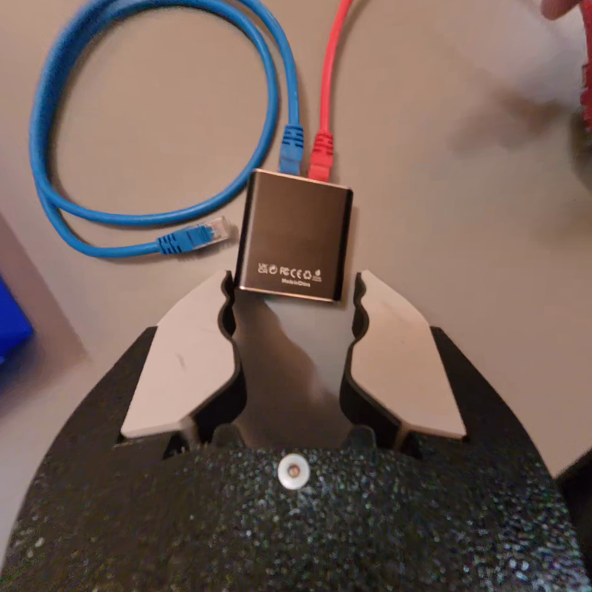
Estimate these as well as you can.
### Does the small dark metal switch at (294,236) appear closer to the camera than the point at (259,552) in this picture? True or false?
false

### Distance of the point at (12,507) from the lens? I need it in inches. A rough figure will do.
I'd say 6 in.

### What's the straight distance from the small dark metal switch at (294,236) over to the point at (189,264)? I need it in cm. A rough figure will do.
Just about 7 cm.

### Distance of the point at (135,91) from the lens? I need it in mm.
161 mm.

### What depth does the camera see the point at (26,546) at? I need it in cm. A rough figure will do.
Depth: 4 cm.

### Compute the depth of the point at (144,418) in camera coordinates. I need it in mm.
Its depth is about 62 mm.

